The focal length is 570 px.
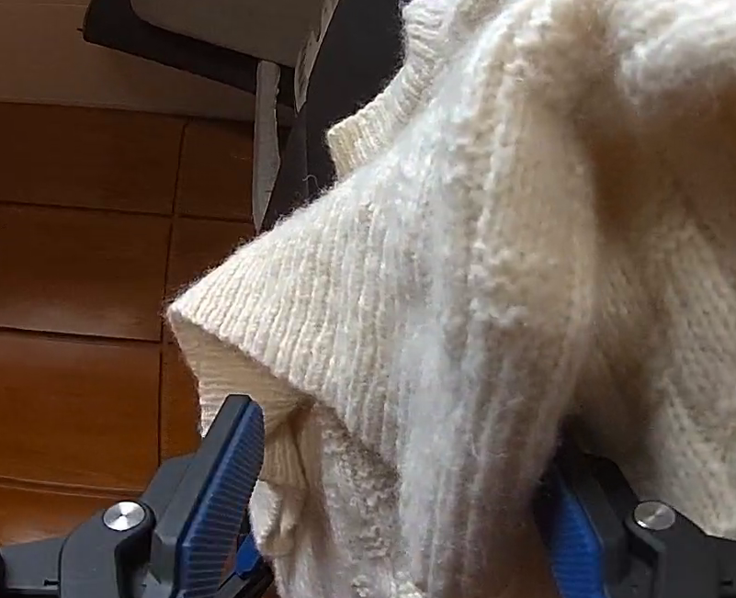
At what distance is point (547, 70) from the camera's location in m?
0.078

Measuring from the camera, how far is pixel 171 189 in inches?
62.75

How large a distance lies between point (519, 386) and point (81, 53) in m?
1.722

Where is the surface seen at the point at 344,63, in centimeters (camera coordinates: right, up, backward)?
(-2.0, 18.4, -41.9)

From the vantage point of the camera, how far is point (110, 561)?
0.068 metres

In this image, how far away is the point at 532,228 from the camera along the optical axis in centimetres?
8.0

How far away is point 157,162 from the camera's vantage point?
1612 mm

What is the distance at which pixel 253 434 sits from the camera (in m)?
0.115

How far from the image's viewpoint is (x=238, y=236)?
160.3cm

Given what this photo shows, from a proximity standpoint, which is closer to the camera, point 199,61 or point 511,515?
point 511,515

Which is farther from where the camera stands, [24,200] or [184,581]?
[24,200]

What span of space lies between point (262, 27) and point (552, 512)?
1.191m

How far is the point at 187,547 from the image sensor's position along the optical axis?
76 mm

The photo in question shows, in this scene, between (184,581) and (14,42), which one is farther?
(14,42)

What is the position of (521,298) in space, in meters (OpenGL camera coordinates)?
(0.022, 0.000, -0.079)

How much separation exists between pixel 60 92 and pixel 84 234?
510mm

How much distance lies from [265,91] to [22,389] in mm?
921

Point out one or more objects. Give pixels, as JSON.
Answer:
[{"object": "cream knit sweater", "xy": [721, 181]}]
